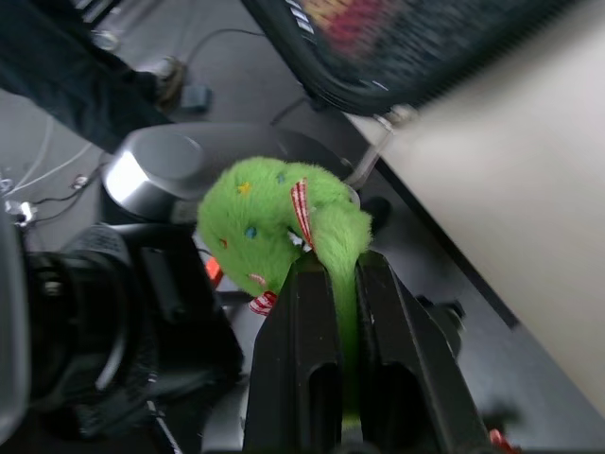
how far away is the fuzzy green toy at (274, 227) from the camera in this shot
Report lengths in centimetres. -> about 9.7 centimetres
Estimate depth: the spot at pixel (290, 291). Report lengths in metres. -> about 0.073 metres
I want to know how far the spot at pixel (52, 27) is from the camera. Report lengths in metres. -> about 0.833 metres
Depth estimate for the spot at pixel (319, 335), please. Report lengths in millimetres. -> about 63 millimetres
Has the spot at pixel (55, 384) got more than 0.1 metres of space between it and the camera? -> yes
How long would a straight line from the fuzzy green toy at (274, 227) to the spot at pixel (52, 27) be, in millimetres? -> about 1020 millimetres
